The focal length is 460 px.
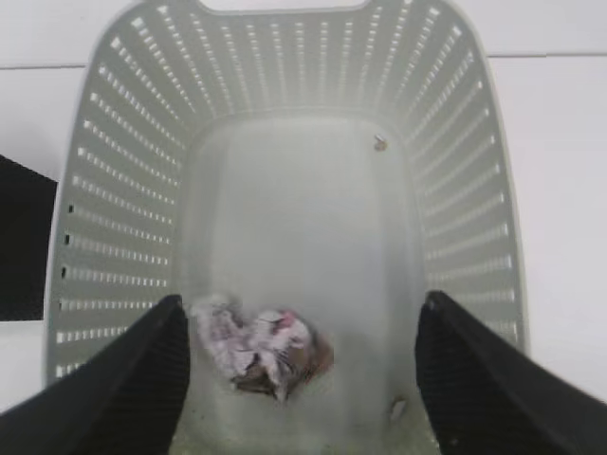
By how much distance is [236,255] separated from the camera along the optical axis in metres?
0.246

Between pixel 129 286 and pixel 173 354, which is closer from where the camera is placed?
pixel 173 354

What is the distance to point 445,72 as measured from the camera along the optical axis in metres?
0.193

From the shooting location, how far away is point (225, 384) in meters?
0.234

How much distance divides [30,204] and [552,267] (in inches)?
10.20

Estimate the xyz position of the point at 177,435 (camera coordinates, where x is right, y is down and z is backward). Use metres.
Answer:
(-0.059, 0.105, -0.218)

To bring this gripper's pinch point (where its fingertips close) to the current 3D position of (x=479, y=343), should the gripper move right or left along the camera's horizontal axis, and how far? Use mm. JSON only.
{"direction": "right", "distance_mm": 35}

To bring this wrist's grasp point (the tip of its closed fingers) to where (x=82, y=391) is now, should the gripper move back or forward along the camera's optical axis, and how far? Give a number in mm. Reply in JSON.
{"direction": "back", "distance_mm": 45}

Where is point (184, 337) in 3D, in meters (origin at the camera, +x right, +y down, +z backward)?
(-0.029, 0.031, -0.113)

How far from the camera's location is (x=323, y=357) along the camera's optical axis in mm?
234

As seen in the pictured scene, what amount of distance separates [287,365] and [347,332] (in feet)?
0.115

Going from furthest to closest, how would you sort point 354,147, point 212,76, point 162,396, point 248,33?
point 354,147 > point 212,76 > point 248,33 > point 162,396

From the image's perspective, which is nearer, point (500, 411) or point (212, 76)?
point (500, 411)

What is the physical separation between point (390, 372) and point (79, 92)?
18.7cm

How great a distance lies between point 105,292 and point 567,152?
23.9cm

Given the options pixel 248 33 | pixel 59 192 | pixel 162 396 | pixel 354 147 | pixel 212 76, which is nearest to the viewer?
pixel 162 396

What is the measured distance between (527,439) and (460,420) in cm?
2.8

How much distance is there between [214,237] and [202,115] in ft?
0.215

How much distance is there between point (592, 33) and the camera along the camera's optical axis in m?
0.266

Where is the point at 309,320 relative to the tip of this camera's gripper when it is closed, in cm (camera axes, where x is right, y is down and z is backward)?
(0.3, 3.2, -11.7)

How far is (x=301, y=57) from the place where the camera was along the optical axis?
0.217 metres

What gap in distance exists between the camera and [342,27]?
0.197 metres

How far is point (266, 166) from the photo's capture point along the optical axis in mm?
257

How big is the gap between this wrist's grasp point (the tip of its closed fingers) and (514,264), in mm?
81

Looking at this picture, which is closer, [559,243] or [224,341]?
[224,341]

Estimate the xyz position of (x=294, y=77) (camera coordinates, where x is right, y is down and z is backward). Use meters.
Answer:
(-0.005, -0.066, -0.232)

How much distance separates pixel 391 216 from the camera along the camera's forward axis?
0.246 metres
